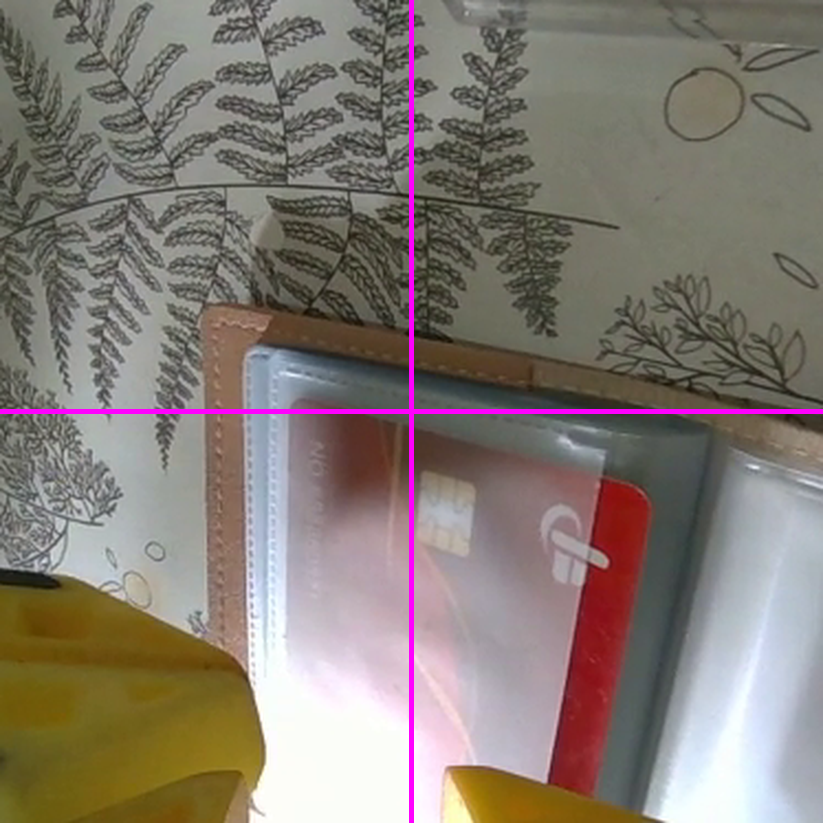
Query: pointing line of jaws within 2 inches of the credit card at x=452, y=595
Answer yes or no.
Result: Yes.
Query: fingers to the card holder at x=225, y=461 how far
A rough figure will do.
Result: 3 inches.
